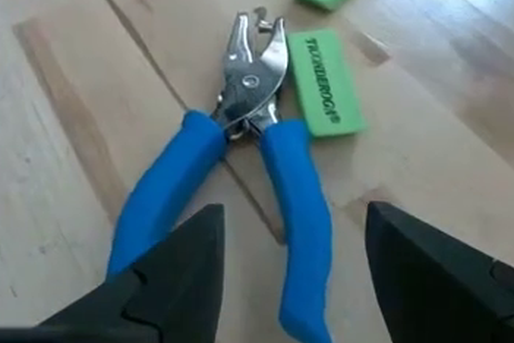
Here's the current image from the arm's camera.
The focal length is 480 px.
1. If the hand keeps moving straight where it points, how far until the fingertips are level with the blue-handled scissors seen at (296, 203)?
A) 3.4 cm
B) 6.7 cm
A) 3.4 cm
